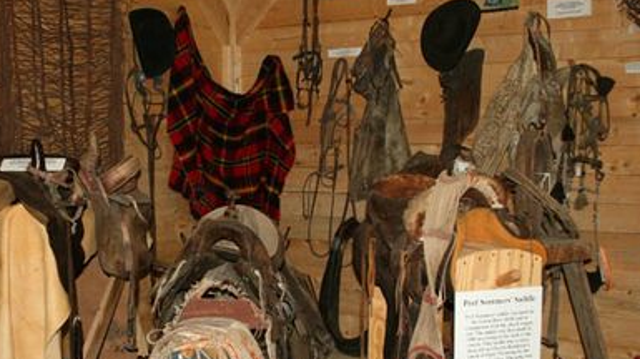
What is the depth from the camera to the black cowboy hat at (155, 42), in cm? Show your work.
Opposite edges: (146, 6), (160, 77)
Real size parallel to the image plane ≈ 39.9 cm
Apparent size = √((160 − 146)² + (77 − 6)²) = 72 px
Focal length ≈ 800 px
Distance from the camera = focal length × real size ÷ apparent size = 800 × 39.9 ÷ 72 = 443.3 cm
